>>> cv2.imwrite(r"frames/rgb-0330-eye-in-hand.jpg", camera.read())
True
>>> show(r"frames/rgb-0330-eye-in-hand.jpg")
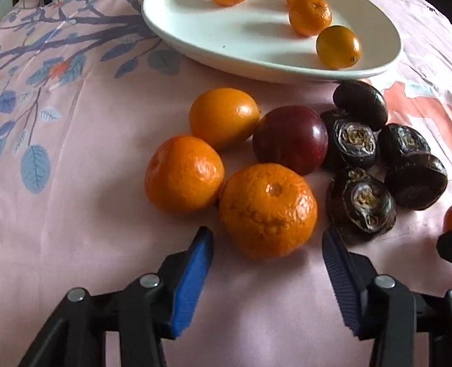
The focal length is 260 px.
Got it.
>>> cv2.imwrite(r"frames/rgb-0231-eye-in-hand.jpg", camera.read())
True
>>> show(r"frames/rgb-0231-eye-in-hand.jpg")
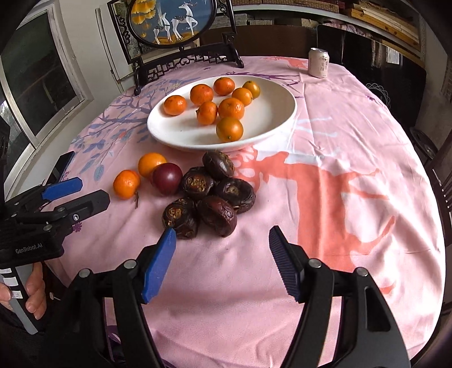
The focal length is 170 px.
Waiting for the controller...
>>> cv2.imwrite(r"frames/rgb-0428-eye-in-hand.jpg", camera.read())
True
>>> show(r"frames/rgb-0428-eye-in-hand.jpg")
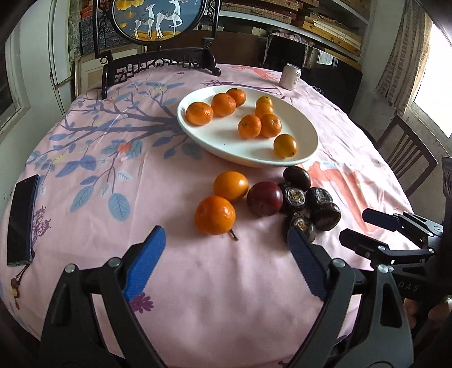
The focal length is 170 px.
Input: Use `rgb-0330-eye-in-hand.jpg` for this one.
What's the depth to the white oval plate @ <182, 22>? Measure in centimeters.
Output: 20.7 centimeters
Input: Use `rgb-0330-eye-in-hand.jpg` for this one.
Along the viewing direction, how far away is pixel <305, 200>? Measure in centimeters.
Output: 10.9 centimeters
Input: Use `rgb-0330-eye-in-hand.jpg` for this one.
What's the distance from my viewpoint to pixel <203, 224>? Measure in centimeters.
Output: 13.4 centimeters
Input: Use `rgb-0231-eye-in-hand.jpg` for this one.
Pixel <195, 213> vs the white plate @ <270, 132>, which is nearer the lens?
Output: Pixel <195, 213>
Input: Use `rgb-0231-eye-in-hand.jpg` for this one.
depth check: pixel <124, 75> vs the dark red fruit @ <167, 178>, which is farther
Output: Pixel <124, 75>
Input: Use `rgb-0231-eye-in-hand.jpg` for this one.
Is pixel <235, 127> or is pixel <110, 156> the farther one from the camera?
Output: Pixel <110, 156>
